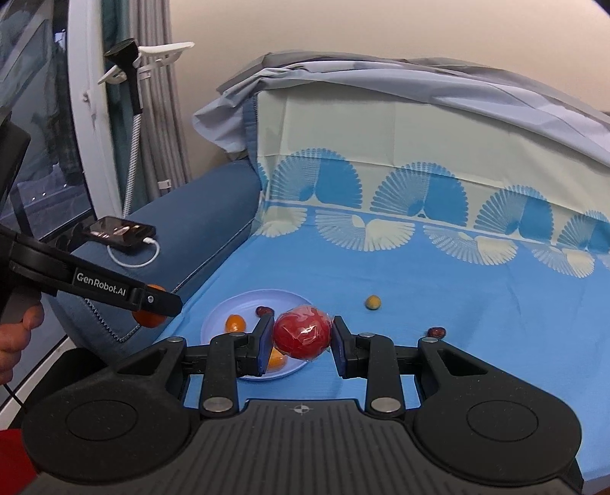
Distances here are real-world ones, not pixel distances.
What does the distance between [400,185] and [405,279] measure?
291 millimetres

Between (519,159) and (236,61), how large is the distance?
39.39 inches

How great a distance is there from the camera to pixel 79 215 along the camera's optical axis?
76.87 inches

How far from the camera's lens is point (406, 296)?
0.522 metres

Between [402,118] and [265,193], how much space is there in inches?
17.54

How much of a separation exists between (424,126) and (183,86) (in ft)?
3.186

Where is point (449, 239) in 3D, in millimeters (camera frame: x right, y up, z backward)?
(381, 42, -677)

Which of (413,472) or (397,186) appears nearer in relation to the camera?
(413,472)

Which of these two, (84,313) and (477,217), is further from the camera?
(477,217)

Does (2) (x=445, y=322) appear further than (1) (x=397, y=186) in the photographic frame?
No

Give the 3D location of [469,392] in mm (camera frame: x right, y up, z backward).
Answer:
(41, -34, -56)

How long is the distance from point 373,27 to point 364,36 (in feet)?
0.153

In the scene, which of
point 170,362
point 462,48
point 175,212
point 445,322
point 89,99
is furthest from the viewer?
point 89,99

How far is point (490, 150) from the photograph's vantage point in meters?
0.606

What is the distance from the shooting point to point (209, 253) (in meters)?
0.605

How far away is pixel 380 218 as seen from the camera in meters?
0.766

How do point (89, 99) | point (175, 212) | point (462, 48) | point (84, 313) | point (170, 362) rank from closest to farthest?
point (170, 362), point (84, 313), point (175, 212), point (462, 48), point (89, 99)

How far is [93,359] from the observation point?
0.357 meters

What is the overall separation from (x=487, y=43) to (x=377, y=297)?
86.2 cm

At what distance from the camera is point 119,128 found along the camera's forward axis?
2.726ft

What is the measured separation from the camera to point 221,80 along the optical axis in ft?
3.036

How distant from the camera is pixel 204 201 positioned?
2.053 feet

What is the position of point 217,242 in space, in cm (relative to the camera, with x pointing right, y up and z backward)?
(-19.6, 3.0, -63.1)
